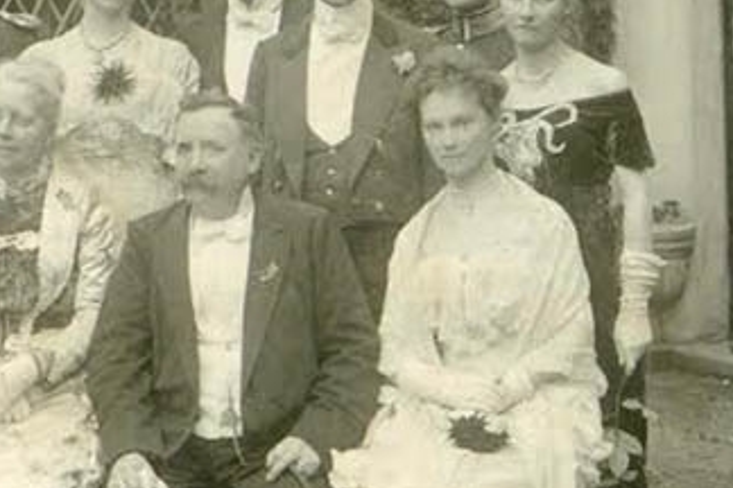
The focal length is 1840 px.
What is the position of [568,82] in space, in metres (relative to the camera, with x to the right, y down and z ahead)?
(0.49, -0.40, 4.53)

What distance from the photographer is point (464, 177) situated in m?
4.22

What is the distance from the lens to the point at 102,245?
178 inches

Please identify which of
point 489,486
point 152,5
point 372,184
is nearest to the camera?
point 489,486

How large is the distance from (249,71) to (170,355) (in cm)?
103

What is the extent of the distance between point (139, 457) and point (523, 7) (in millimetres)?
1414

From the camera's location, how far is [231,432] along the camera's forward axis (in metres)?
4.27

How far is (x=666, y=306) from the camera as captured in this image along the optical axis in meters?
9.51

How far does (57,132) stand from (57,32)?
18.3 ft

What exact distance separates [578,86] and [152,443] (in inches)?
53.0

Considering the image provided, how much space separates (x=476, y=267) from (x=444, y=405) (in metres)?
0.31

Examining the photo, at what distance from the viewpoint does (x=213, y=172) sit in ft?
13.9

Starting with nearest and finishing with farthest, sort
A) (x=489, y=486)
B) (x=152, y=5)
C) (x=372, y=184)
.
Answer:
(x=489, y=486) < (x=372, y=184) < (x=152, y=5)

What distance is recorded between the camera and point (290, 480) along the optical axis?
162 inches

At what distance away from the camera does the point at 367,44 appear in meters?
4.91

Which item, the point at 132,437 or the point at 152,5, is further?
the point at 152,5

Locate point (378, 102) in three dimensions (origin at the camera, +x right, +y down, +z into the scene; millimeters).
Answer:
(32, -372, 4838)

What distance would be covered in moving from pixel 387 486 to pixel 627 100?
1.19 meters

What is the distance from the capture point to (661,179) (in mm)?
9502

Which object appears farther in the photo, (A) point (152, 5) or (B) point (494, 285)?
(A) point (152, 5)

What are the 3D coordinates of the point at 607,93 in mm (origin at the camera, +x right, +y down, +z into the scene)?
(585, -367, 4523)

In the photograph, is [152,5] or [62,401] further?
[152,5]

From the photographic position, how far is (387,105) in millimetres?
4832
